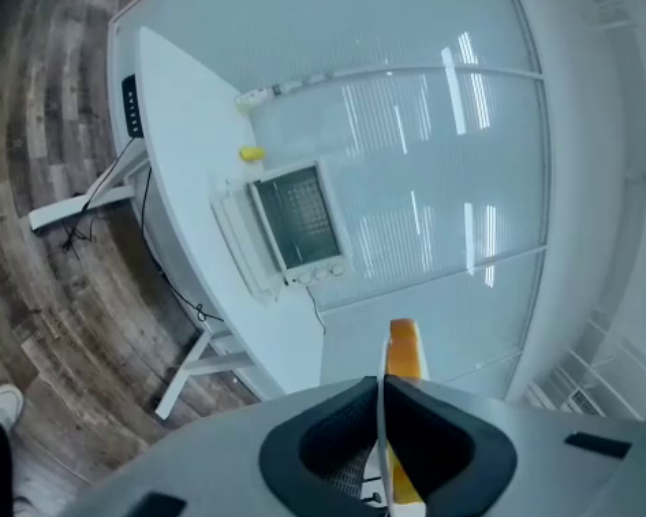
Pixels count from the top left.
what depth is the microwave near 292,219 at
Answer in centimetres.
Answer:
94.9 cm
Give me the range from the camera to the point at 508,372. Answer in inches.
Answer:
52.7 in
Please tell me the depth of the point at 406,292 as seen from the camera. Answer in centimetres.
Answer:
108.2 cm
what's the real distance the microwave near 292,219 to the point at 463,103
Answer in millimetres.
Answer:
995 mm
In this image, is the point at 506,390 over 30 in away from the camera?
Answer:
Yes
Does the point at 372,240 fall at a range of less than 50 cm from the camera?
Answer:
No
